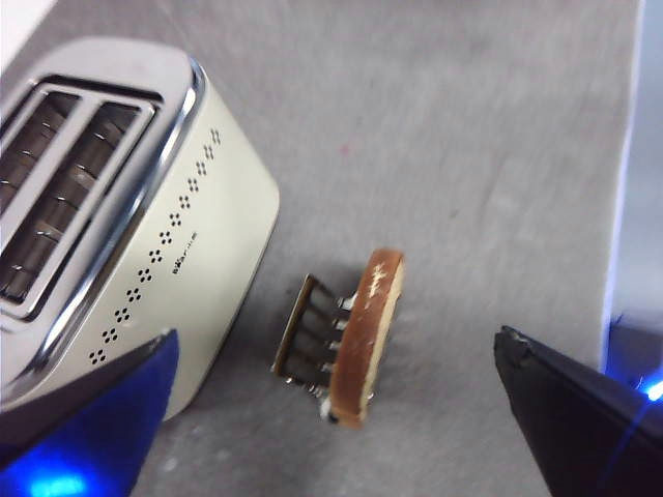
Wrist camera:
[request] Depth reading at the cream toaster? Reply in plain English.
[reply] In camera coordinates, the cream toaster has a depth of 11.0 inches.
